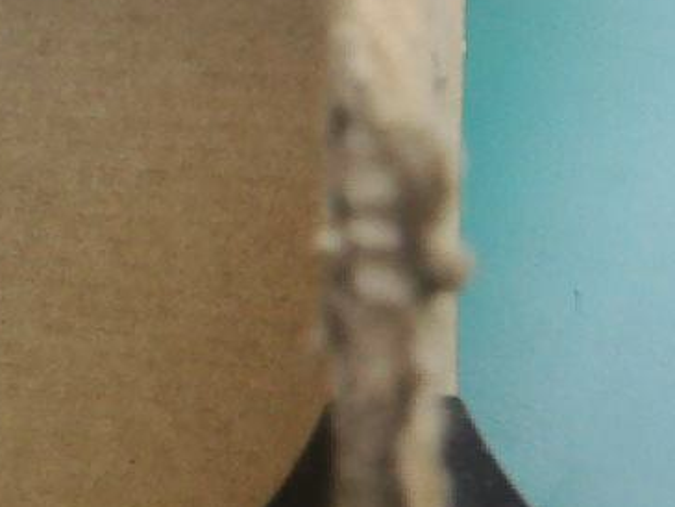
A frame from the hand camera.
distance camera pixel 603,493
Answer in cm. about 42.2 cm
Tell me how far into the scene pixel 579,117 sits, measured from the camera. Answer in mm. about 522 mm
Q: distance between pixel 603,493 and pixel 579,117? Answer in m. about 0.215 m
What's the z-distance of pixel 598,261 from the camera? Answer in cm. about 47.7 cm
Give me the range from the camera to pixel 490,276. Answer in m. about 0.486 m
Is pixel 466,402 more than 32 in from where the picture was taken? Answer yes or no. no
